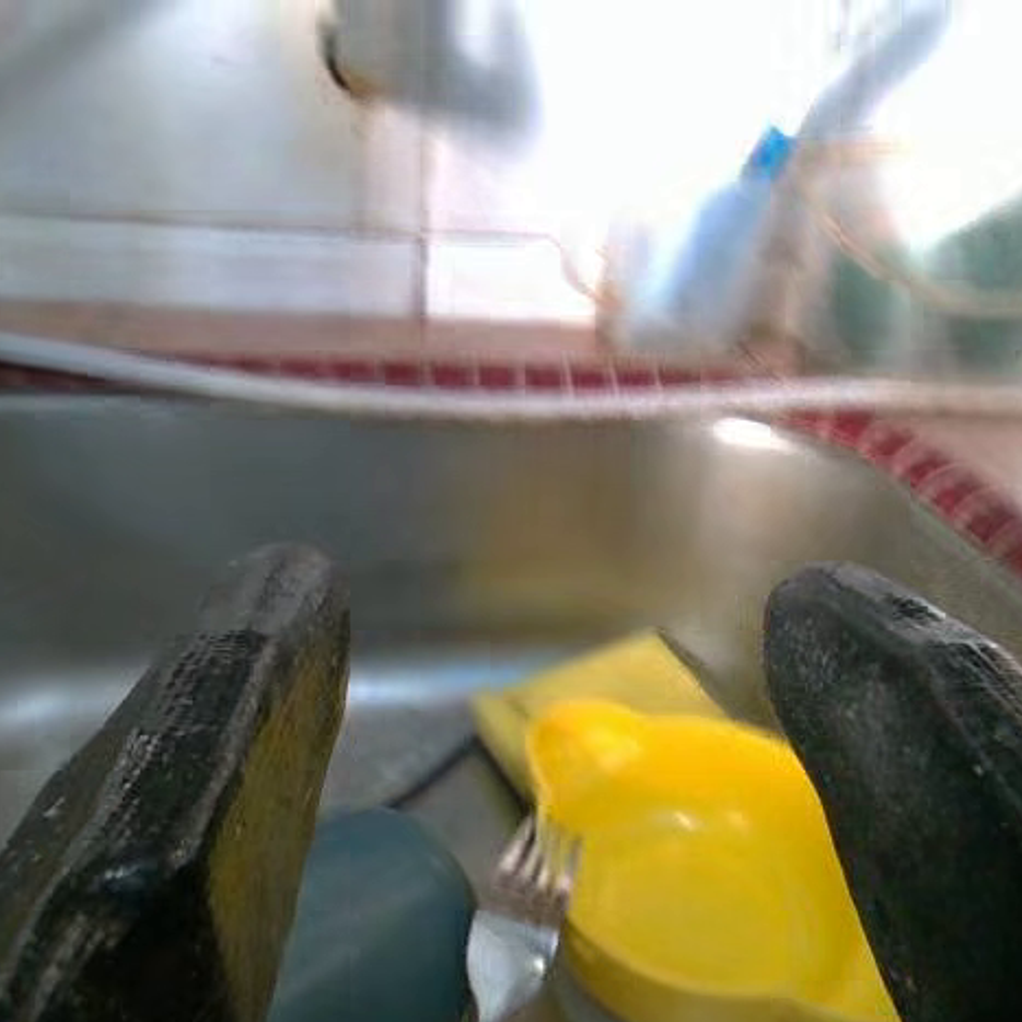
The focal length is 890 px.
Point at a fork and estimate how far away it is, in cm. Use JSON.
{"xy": [513, 946], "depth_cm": 24.9}
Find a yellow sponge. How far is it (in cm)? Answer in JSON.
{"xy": [633, 672], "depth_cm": 38.8}
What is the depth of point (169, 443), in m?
0.332
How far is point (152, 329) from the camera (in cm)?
36.4
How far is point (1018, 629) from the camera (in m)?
0.260
